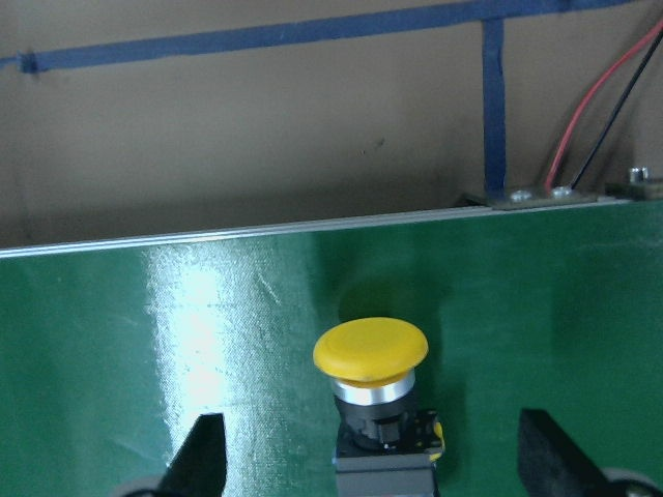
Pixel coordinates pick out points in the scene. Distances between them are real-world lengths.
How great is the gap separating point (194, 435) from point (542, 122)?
0.204 metres

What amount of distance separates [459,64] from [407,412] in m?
0.162

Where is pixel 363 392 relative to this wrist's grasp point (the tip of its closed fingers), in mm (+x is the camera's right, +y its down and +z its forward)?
(-1, -7, 8)

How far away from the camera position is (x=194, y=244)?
0.620ft

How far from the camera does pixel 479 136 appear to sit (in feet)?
0.774

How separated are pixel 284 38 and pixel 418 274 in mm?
139

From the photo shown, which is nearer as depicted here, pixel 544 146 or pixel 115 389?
pixel 115 389

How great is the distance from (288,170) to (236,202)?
33 mm

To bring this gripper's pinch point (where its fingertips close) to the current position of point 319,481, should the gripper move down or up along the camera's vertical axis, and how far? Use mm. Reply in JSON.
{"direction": "down", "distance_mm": 40}

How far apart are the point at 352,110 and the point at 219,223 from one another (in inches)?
3.60

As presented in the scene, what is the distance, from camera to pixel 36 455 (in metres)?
0.214

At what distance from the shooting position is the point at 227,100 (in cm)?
24.7

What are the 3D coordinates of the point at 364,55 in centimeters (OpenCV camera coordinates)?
(1.5, -9.5, 23.6)

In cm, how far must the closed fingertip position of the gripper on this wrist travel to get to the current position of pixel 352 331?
3.4

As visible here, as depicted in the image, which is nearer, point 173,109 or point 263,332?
point 263,332

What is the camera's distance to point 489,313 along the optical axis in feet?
0.594

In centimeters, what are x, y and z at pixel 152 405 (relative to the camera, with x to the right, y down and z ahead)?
(-7.7, 6.6, 20.4)

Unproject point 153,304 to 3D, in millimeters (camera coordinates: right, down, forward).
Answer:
(-73, 23, 196)

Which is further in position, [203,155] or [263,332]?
[203,155]

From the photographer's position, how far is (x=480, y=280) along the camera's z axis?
7.06 inches

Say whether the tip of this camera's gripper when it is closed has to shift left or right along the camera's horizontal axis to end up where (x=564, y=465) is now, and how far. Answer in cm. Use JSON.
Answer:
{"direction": "right", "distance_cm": 4.3}

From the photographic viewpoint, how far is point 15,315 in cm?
20.4

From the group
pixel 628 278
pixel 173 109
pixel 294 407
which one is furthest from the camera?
pixel 173 109

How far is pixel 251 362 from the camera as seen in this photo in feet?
0.641

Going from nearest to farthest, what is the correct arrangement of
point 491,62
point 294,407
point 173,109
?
point 294,407 → point 491,62 → point 173,109

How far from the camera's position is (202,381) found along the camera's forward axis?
19.9 centimetres

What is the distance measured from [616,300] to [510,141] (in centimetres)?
9.4
